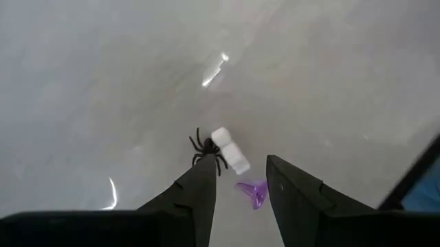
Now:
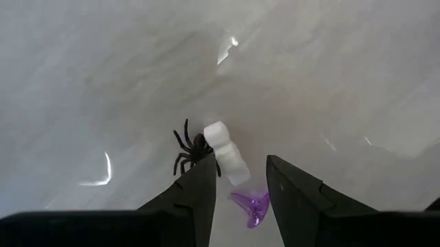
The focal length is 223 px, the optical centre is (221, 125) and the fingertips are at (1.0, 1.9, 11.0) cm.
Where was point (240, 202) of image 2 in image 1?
[244, 189]
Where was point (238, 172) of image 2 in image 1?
[240, 164]
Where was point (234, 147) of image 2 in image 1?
[236, 146]
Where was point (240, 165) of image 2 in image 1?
[241, 158]
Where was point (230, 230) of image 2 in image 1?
[238, 214]
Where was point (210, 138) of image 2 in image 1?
[216, 140]
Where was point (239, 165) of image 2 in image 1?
[241, 158]
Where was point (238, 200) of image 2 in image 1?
[243, 187]
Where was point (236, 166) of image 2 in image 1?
[238, 159]
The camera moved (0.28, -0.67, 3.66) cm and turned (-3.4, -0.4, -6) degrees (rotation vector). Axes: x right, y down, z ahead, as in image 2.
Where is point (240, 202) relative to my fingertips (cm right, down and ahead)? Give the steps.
In image 1: (244, 189)
Lens distortion: small
With the camera's turn undone = (244, 189) rotated by (3.4, 0.4, 6) degrees = (239, 177)
Shift in y = 177 - 202 = -25 px
Pixels from centre = 177 - 125 = 52 px
Depth = (focal length × move down - pixels from centre × move ahead) / shift = (223 × (-0.67) - 52 × 3.66) / (-25) = (-149.41 - 190.32) / (-25) = -339.73 / (-25) = 13.6 cm
Right of the camera = (x - centre x) × depth / focal length = (240 - 221) × 13.6 / 223 = 1.2 cm
Down from the camera = (y - centre y) × depth / focal length = (202 - 125) × 13.6 / 223 = 4.7 cm
From the fingertips = (right, down, depth) - fingertips = (1.2, 4.7, 13.6) - (1.0, 1.9, 11.0) = (0.2, 2.8, 2.6) cm
Would the fingertips close on that exact spot? no
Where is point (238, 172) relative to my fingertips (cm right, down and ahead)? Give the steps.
In image 1: (240, 164)
Lens distortion: small
With the camera's turn undone = (240, 164) rotated by (3.4, 0.4, 6) degrees = (238, 152)
Shift in y = 152 - 172 = -20 px
Pixels from centre = 152 - 125 = 27 px
Depth = (focal length × move down - pixels from centre × move ahead) / shift = (223 × (-0.67) - 27 × 3.66) / (-20) = (-149.41 - 98.82) / (-20) = -248.23 / (-20) = 12.4 cm
Right of the camera = (x - centre x) × depth / focal length = (238 - 221) × 12.4 / 223 = 0.9 cm
Down from the camera = (y - centre y) × depth / focal length = (172 - 125) × 12.4 / 223 = 2.6 cm
From the fingertips = (right, down, depth) - fingertips = (0.9, 2.6, 12.4) - (1.0, 1.9, 11.0) = (-0.1, 0.7, 1.4) cm
Would the fingertips close on that exact spot? maybe
